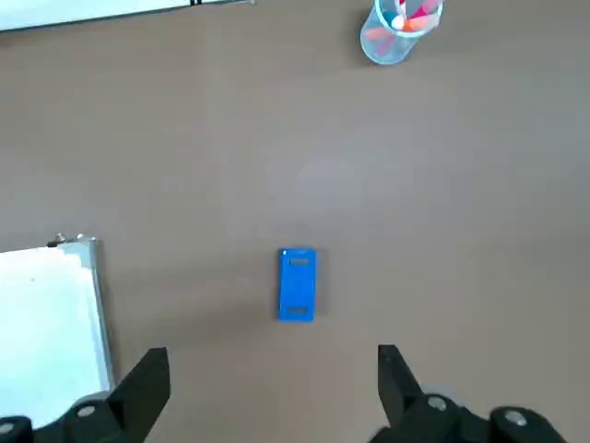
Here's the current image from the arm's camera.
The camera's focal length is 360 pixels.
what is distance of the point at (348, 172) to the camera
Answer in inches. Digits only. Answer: 22.1
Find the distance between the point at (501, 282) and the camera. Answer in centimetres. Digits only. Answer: 57.6
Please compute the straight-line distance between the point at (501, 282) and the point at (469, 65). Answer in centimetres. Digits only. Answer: 35.2
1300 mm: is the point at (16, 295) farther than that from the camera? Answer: No
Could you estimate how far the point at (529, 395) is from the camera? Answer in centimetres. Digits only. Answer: 58.3
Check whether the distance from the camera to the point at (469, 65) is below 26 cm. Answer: No
